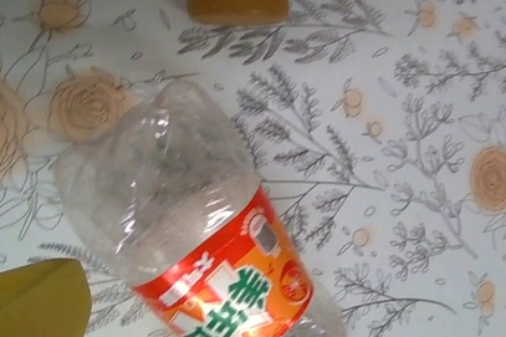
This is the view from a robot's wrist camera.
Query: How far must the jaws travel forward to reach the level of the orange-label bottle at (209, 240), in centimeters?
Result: 4.8 cm.
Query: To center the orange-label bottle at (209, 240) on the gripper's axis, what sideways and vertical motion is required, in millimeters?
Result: It's 36 mm left and 33 mm down in the gripper's frame.
